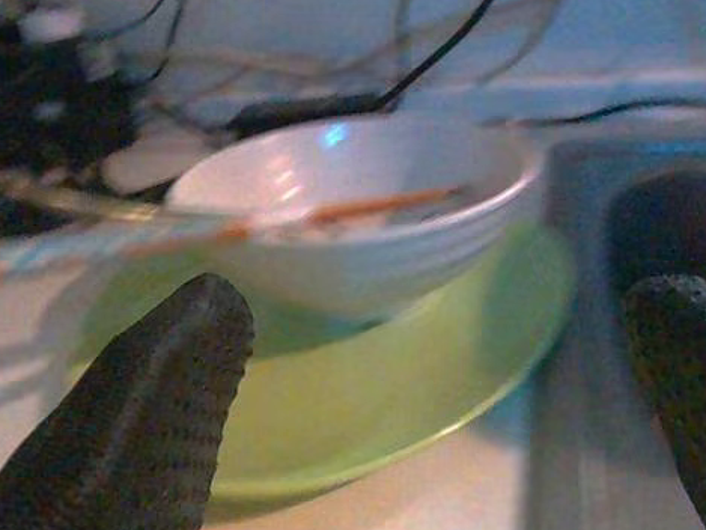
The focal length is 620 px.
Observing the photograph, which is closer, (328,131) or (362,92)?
(328,131)

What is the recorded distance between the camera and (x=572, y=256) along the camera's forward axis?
1.062ft

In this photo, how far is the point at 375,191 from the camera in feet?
1.03

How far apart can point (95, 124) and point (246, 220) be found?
15.94 inches

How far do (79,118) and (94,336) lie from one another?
0.33m

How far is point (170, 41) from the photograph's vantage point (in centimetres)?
58.9

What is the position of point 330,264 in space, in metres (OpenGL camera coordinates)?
(-0.008, 0.000, -0.226)

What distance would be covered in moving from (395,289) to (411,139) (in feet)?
0.36

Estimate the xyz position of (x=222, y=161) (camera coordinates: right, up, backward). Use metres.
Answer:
(-0.065, 0.051, -0.308)

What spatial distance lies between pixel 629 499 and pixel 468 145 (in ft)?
0.59

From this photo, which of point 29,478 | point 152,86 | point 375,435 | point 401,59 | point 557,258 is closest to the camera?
point 29,478

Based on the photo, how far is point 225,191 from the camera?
0.972 feet

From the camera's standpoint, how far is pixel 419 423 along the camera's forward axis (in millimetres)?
215

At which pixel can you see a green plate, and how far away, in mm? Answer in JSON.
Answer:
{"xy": [401, 381], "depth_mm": 243}

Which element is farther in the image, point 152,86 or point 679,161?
point 152,86

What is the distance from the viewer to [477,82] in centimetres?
52.0

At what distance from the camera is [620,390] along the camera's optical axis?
22.8 cm

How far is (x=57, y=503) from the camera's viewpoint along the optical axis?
58mm
